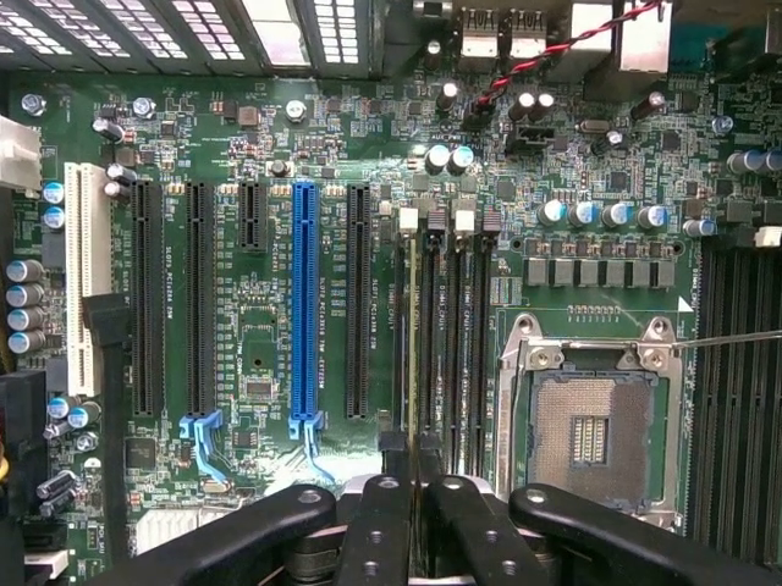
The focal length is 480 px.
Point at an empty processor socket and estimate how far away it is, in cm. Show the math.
Position in the image: (593, 434)
Edge pixels: (534, 434), (649, 440)
Span in pixels = √((649 - 534)² + (440 - 434)²) = 115 px
Real span ≈ 4.8 cm
Distance from the camera = focal length × real span / span in pixels = 480 × 4.8 / 115 = 20.0 cm
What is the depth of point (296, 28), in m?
0.152
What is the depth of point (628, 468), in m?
0.197
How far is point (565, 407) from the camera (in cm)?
19.5
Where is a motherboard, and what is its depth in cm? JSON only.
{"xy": [268, 342], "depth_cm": 19.2}
